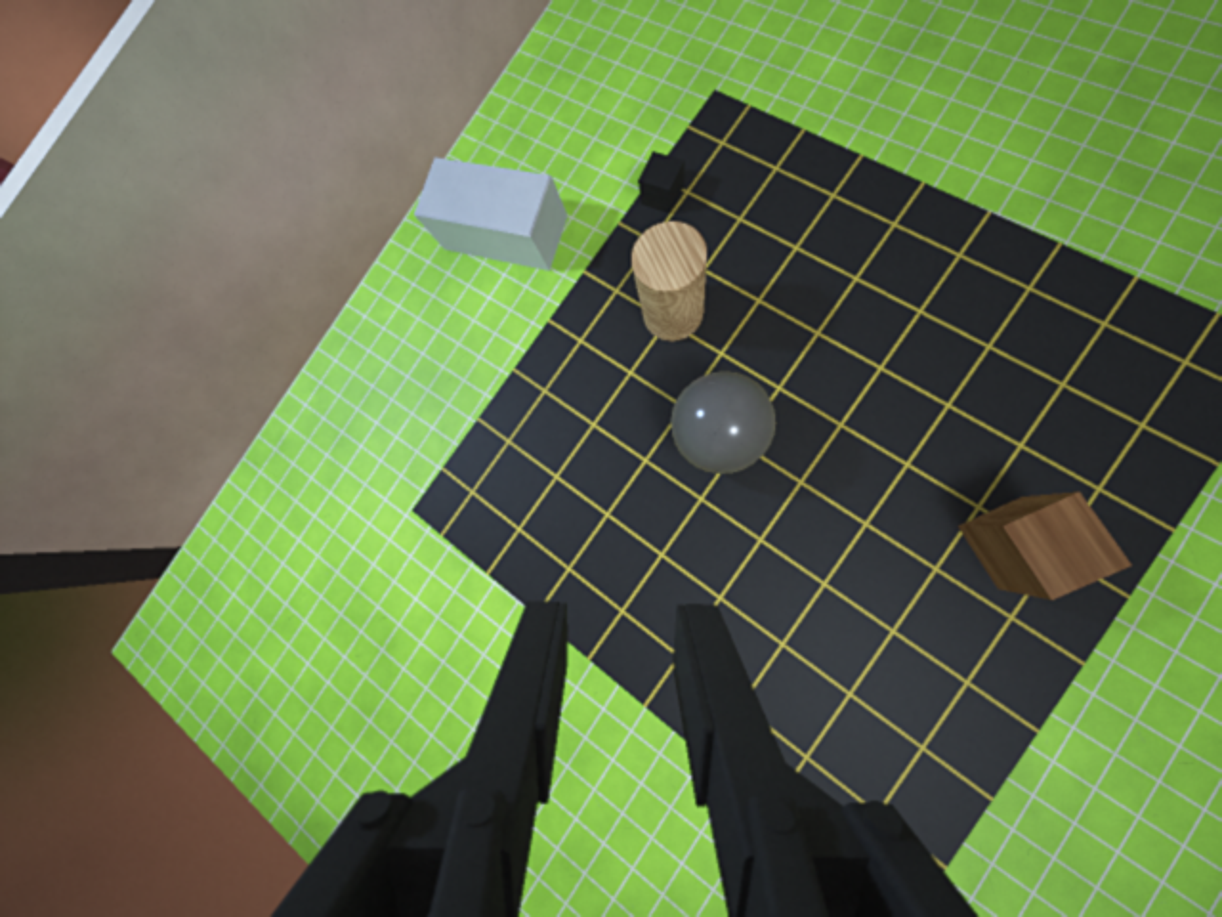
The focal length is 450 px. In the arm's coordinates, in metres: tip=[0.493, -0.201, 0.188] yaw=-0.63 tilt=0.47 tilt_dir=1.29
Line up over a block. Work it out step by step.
Block: pixel (661, 182)
Where the gripper would land: (664, 565)
Error right in the picture: about -0.001 m
Error up in the picture: about 0.284 m
Picture right, in the arm's axes = (cos(yaw), sin(yaw)) = (cos(-0.63), sin(-0.63)) = (0.808, -0.589)
Picture up, in the arm's axes = (-sin(yaw), cos(yaw)) = (0.589, 0.808)
Move = error right * picture right + error up * picture up = -0.001 * (0.808, -0.589) + 0.284 * (0.589, 0.808) = (0.166, 0.230) m
Goal = tip + move = (0.493, -0.201) + (0.166, 0.230) = (0.659, 0.029) m
Length of the move = sqrt(0.166^2 + 0.230^2) = 0.284 m
Lined up to begin with (within 0.02 m)? 0.284 >= 0.02, so no
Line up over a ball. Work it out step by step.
Ball: pixel (722, 423)
Where the gripper would land: (664, 565)
Error right in the picture: about 0.037 m
Error up in the picture: about 0.089 m
Picture right, in the arm's axes = (cos(yaw), sin(yaw)) = (cos(-0.63), sin(-0.63)) = (0.808, -0.589)
Picture up, in the arm's axes = (-sin(yaw), cos(yaw)) = (0.589, 0.808)
Move = error right * picture right + error up * picture up = 0.037 * (0.808, -0.589) + 0.089 * (0.589, 0.808) = (0.082, 0.050) m
Goal = tip + move = (0.493, -0.201) + (0.082, 0.050) = (0.575, -0.151) m
Length of the move = sqrt(0.082^2 + 0.050^2) = 0.096 m
Lined up to begin with (within 0.02 m)? 0.096 >= 0.02, so no
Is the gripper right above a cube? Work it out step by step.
Cube: pixel (1043, 545)
Where the gripper would land: (664, 565)
Error right in the picture: about 0.210 m
Error up in the picture: about 0.022 m
Picture right, in the arm's axes = (cos(yaw), sin(yaw)) = (cos(-0.63), sin(-0.63)) = (0.808, -0.589)
Picture up, in the arm's axes = (-sin(yaw), cos(yaw)) = (0.589, 0.808)
Move = error right * picture right + error up * picture up = 0.210 * (0.808, -0.589) + 0.022 * (0.589, 0.808) = (0.183, -0.106) m
Goal = tip + move = (0.493, -0.201) + (0.183, -0.106) = (0.676, -0.307) m
Length of the move = sqrt(0.183^2 + (-0.106)^2) = 0.211 m
Lined up (within 0.02 m)? 0.211 >= 0.02, so no
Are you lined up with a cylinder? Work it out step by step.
Cylinder: pixel (671, 279)
Where the gripper would land: (664, 565)
Error right in the picture: about 0.008 m
Error up in the picture: about 0.176 m
Picture right, in the arm's axes = (cos(yaw), sin(yaw)) = (cos(-0.63), sin(-0.63)) = (0.808, -0.589)
Picture up, in the arm's axes = (-sin(yaw), cos(yaw)) = (0.589, 0.808)
Move = error right * picture right + error up * picture up = 0.008 * (0.808, -0.589) + 0.176 * (0.589, 0.808) = (0.110, 0.137) m
Goal = tip + move = (0.493, -0.201) + (0.110, 0.137) = (0.603, -0.064) m
Length of the move = sqrt(0.110^2 + 0.137^2) = 0.176 m
Lined up (within 0.02 m)? 0.176 >= 0.02, so no
